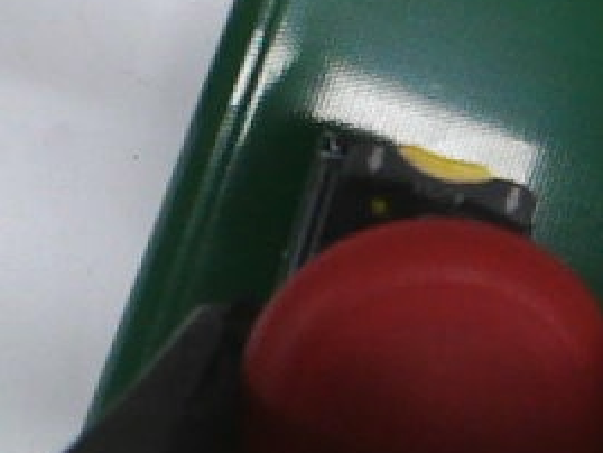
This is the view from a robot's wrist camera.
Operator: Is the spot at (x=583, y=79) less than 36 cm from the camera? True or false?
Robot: true
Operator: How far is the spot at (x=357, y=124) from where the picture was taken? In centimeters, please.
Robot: About 20.0 cm from the camera.
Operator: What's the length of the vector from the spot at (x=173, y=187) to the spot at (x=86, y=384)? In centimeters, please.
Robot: It comes to 8.6 cm.
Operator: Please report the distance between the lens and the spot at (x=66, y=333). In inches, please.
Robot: 10.7 in, roughly.
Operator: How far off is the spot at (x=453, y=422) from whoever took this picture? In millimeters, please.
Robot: Looks like 112 mm.
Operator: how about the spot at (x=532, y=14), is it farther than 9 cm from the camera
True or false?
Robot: true
